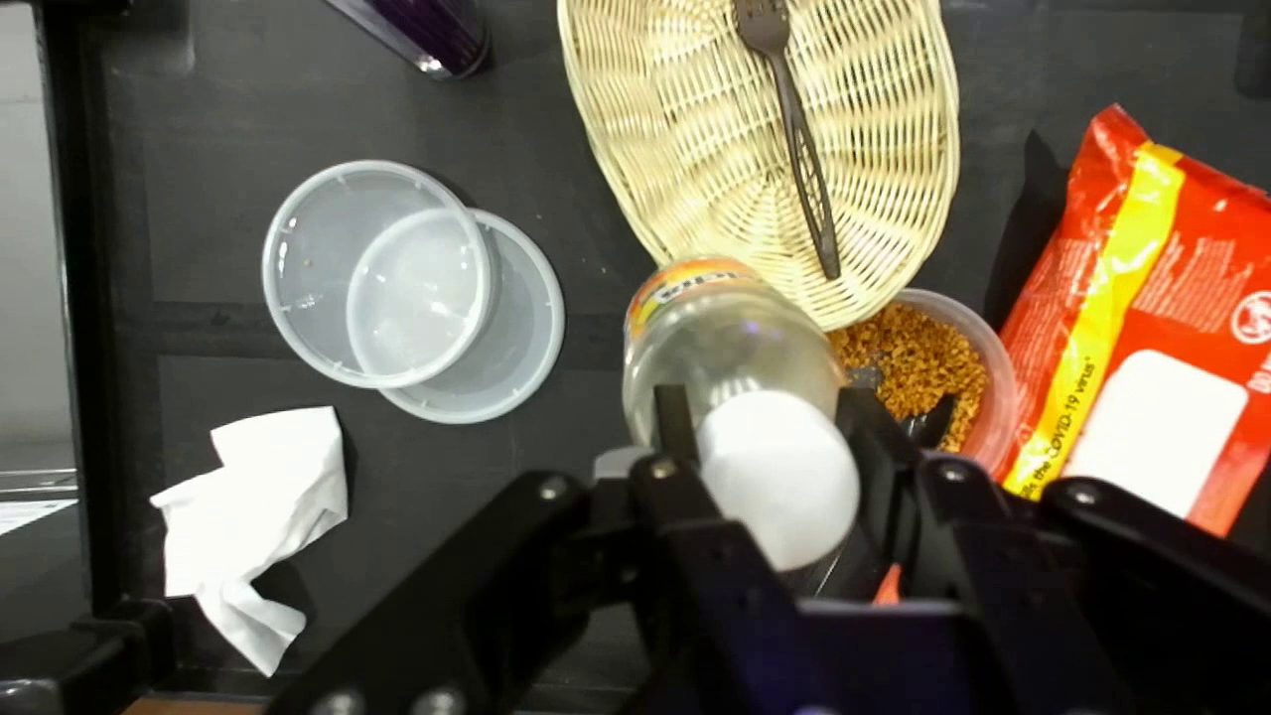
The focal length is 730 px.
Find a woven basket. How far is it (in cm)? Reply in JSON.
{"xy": [672, 87], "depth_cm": 37.7}
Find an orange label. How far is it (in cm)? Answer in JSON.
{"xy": [690, 276], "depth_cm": 21.5}
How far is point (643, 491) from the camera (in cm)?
11.9
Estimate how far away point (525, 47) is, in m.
0.383
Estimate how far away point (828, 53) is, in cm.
36.6
